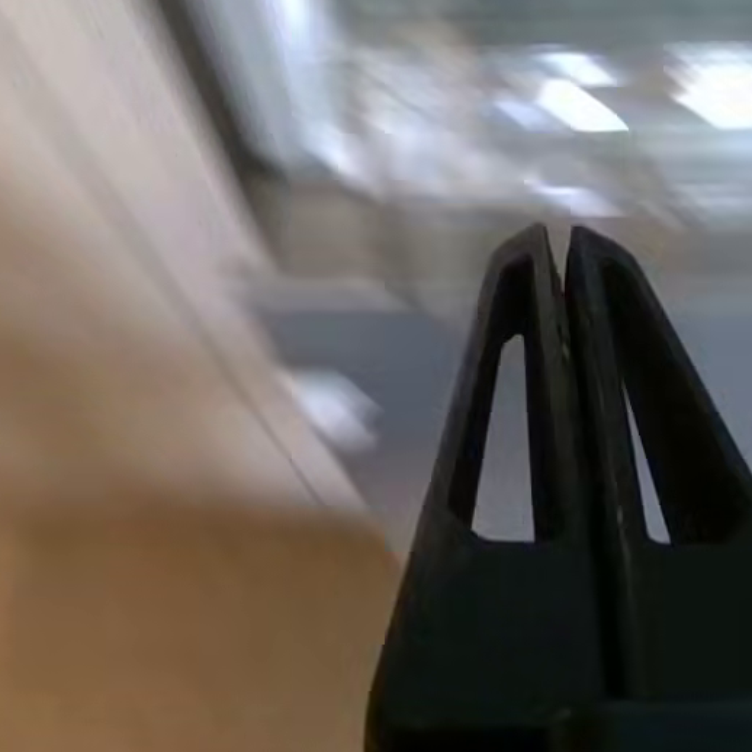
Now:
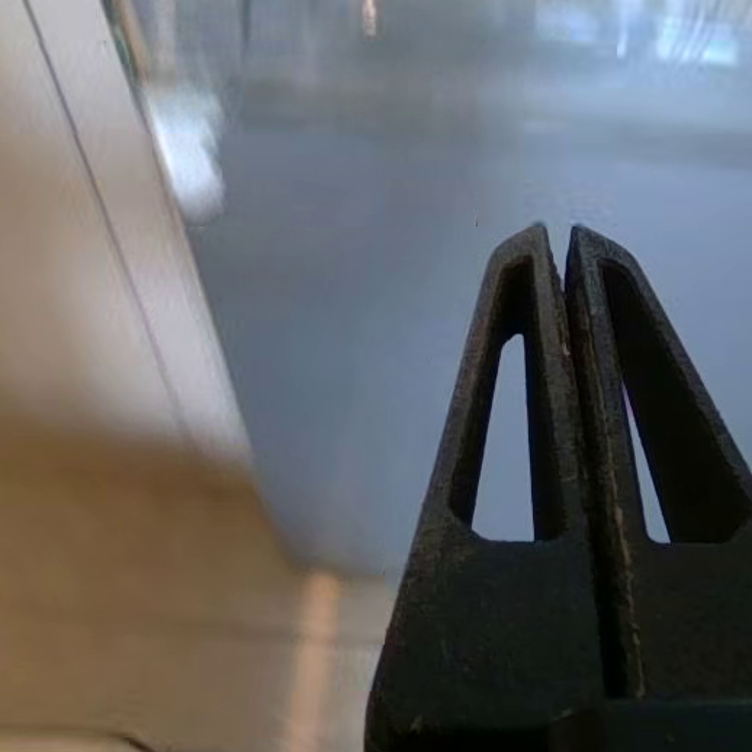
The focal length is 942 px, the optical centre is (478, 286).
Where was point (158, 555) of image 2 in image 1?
[300, 595]
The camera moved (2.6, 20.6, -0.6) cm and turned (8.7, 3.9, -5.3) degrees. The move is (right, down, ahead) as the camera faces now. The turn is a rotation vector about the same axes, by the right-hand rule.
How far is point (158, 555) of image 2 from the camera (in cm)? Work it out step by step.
Same point in image 1: (300, 595)
Lens distortion: small
Without the rotation = (300, 595) rotated by (-8.7, -3.9, 5.3) degrees = (182, 747)
Shift in y = 747 − 555 = 192 px
Pixels from centre = 747 − 286 = 461 px
Depth = (focal length × move down − pixels from centre × move ahead) / shift = (942 × 20.6 − 461 × (-0.6)) / 192 = (19405.2 − (-276.6)) / 192 = 19681.8 / 192 = 102.5 cm
